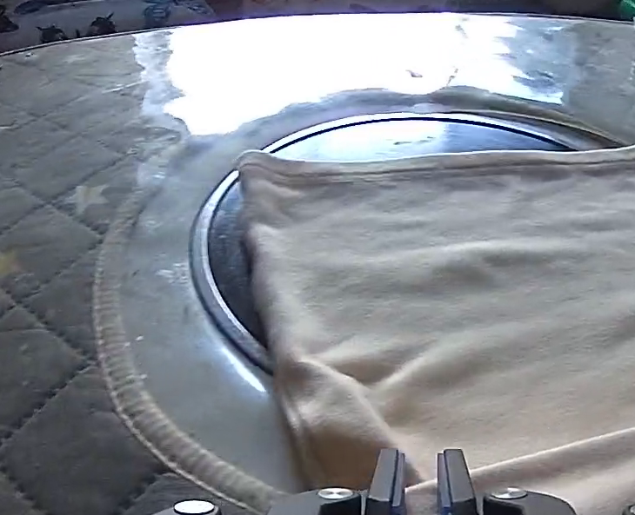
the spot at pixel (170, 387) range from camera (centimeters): 22
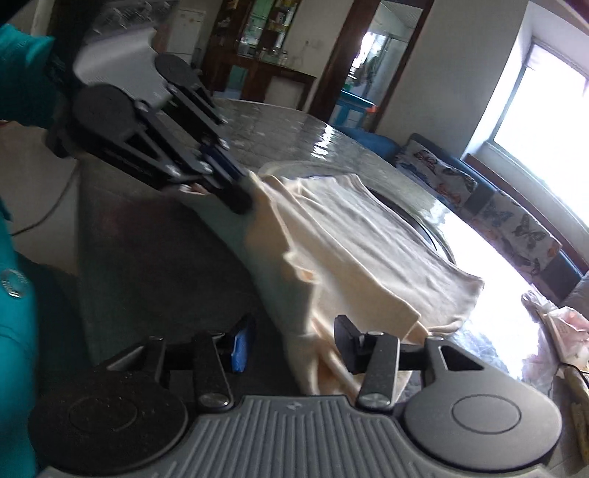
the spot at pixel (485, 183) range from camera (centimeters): 153
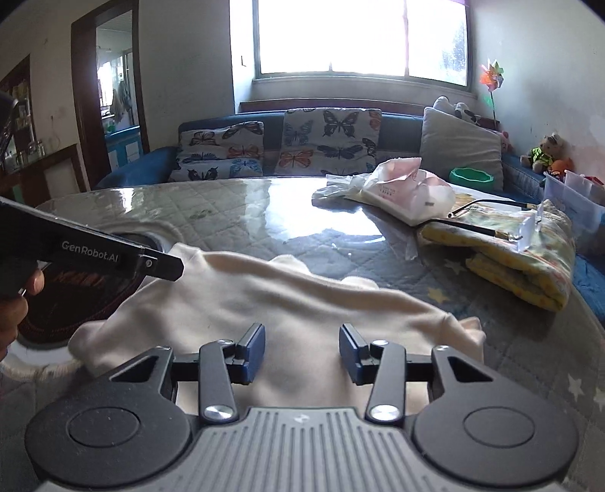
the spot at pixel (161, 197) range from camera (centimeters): 49
